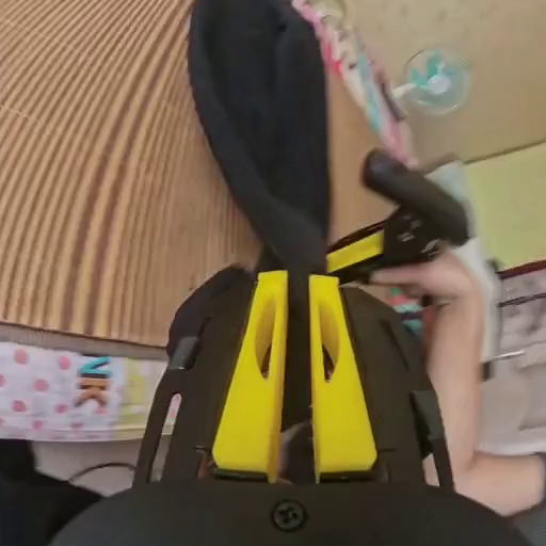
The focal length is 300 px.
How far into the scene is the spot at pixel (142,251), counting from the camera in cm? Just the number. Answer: 24.9
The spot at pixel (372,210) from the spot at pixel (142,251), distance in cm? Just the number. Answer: 61.7
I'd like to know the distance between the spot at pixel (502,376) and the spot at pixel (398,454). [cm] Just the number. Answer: 270.8
